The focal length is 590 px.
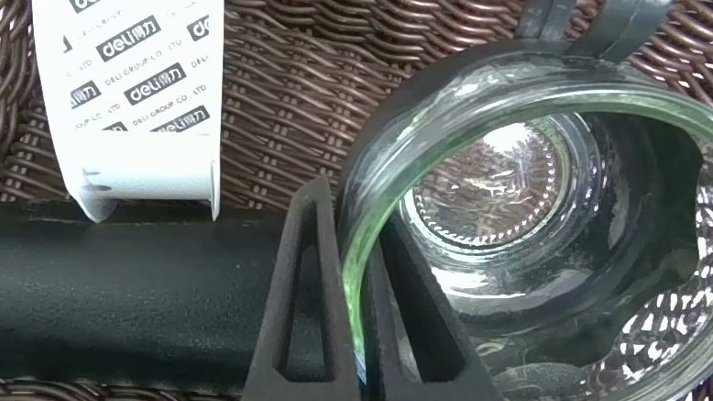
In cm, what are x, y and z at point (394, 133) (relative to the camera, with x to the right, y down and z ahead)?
(0.8, -1.5, 14.0)

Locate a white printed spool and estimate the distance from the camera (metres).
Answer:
(128, 43), 0.116 metres

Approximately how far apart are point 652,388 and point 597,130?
0.072 metres

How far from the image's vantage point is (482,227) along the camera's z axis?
0.611ft

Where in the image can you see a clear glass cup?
[568, 254]

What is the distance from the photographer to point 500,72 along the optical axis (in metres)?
0.139

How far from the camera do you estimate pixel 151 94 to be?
0.122 meters

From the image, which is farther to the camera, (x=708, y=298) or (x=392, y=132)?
(x=708, y=298)

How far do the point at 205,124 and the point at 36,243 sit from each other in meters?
0.058

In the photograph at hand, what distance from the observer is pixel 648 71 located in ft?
0.705

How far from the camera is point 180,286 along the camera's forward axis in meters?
0.145

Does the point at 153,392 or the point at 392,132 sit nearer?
the point at 392,132

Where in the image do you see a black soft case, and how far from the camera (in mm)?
[73,295], 140 mm

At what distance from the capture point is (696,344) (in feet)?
0.545

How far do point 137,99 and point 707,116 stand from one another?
125 millimetres

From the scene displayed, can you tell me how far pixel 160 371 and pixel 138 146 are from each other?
0.199 feet

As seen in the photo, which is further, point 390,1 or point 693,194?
point 390,1

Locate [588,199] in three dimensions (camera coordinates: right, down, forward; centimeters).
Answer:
(6.7, 0.0, 18.0)

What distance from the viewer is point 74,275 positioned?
0.463ft

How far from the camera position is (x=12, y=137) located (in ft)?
0.652
